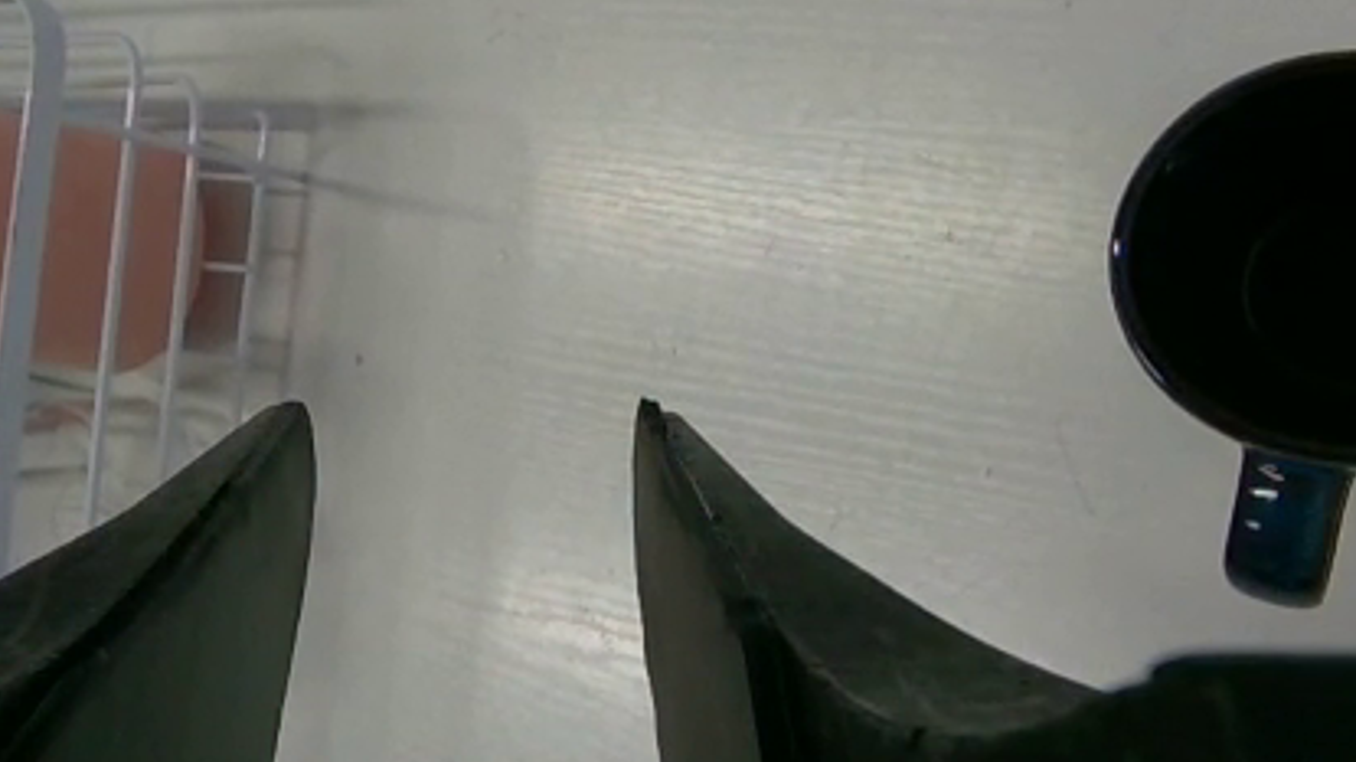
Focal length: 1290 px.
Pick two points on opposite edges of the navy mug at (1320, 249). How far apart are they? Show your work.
Physical span ≈ 8.6 cm
Edge pixels: (1320, 53), (1320, 596)
Span in pixels = 596 - 53 = 543 px
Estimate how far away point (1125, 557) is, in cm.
27.5
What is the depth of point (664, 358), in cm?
34.4
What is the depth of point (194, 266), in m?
0.42
